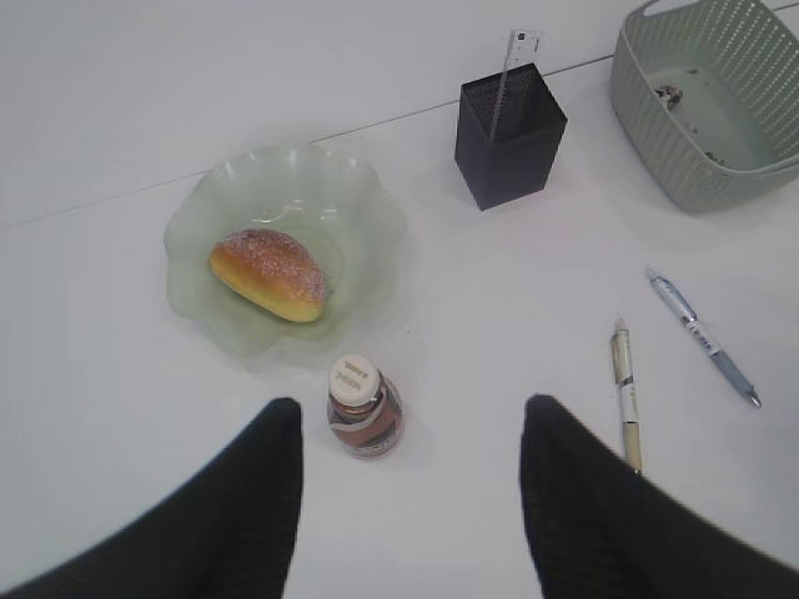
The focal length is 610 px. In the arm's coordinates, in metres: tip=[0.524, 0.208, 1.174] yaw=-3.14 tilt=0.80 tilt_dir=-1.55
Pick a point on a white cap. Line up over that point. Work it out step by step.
White cap: at (353, 381)
Where the gripper would land: (413, 535)
Gap right in the image ≈ -0.037 m
Gap up in the image ≈ 0.080 m
Image right, in the arm's axes = (cos(yaw), sin(yaw)) = (cos(-3.14), sin(-3.14)) = (-1.000, -0.002)
Image up, in the arm's axes = (-sin(yaw), cos(yaw)) = (0.002, -1.000)
Move = gap right × image right + gap up × image up = -0.037 × (-1.000, -0.002) + 0.080 × (0.002, -1.000) = (0.037, -0.080) m
Goal = tip + move = (0.524, 0.208) + (0.037, -0.080) = (0.561, 0.128) m
Distance to move = √(0.037² + (-0.080)²) = 0.088 m
Lined up before the move (within 0.02 m)? 0.088 ≥ 0.02, so no
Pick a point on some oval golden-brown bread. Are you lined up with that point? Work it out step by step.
Oval golden-brown bread: at (265, 265)
Where the gripper would land: (413, 535)
Gap right in the image ≈ -0.128 m
Gap up in the image ≈ 0.211 m
Image right, in the arm's axes = (cos(yaw), sin(yaw)) = (cos(-3.14), sin(-3.14)) = (-1.000, -0.002)
Image up, in the arm's axes = (-sin(yaw), cos(yaw)) = (0.002, -1.000)
Move = gap right × image right + gap up × image up = -0.128 × (-1.000, -0.002) + 0.211 × (0.002, -1.000) = (0.128, -0.211) m
Goal = tip + move = (0.524, 0.208) + (0.128, -0.211) = (0.652, -0.003) m
Distance to move = √(0.128² + (-0.211)²) = 0.247 m
Lined up (within 0.02 m)? 0.247 ≥ 0.02, so no
